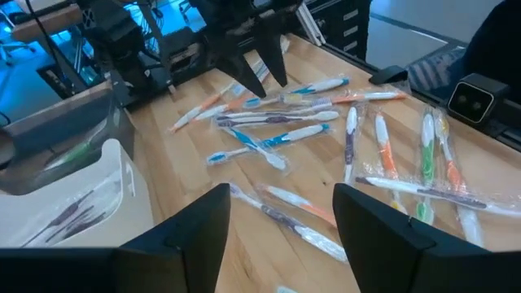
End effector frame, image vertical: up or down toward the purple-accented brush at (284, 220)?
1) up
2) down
2) down

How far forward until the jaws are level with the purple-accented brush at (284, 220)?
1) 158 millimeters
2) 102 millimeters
1) 158 millimeters

